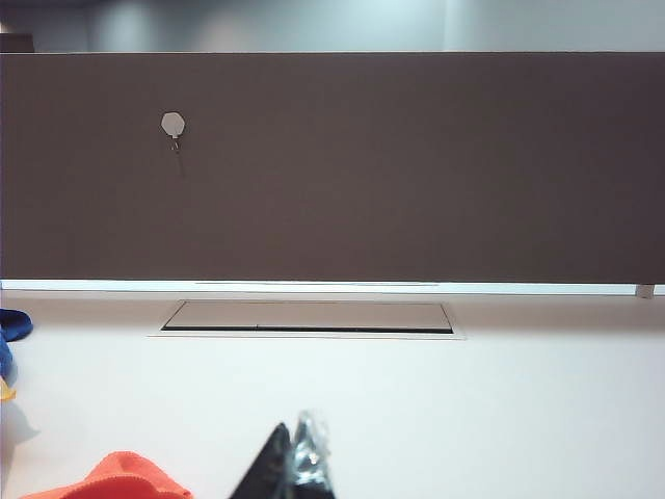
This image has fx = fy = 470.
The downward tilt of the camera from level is 17°.
